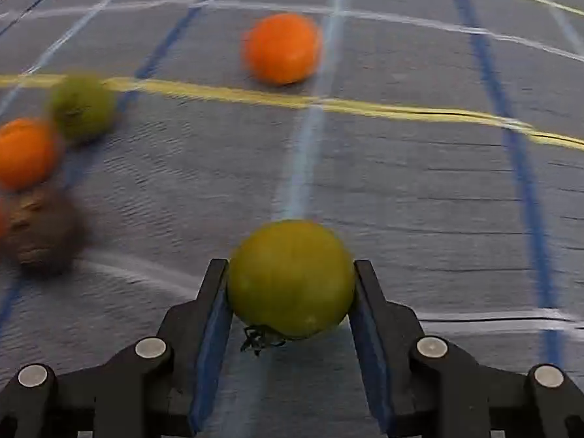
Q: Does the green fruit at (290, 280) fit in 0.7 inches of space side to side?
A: No
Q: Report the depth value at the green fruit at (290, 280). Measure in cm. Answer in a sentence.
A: In camera coordinates, the green fruit at (290, 280) has a depth of 9.8 centimetres.
